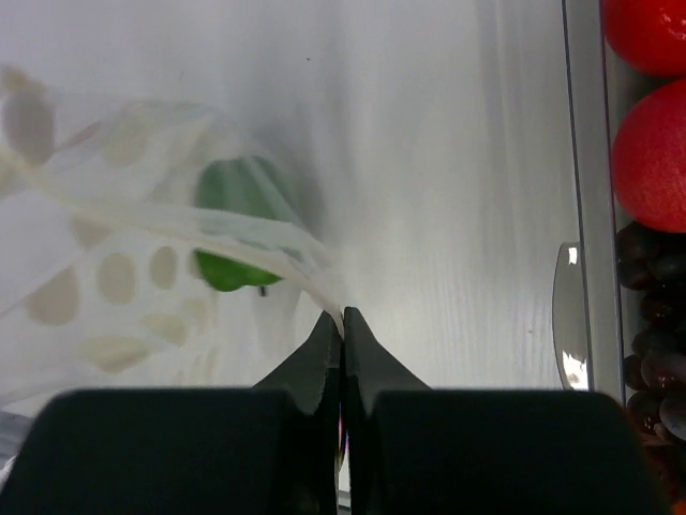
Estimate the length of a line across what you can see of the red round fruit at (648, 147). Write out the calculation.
Physical size ~ 6.1 cm
Edge pixels: (648, 97), (648, 225)
Apparent size = 225 - 97 = 128 px
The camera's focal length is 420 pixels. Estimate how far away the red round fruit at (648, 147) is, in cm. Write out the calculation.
Distance = focal length * physical size / apparent size = 420 * 6.1 / 128 = 20.0 cm
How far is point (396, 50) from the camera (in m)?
0.286
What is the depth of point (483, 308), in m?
0.302
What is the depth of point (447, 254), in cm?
30.4
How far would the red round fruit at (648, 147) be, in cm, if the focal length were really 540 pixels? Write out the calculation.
Distance = focal length * physical size / apparent size = 540 * 6.1 / 128 = 25.7 cm
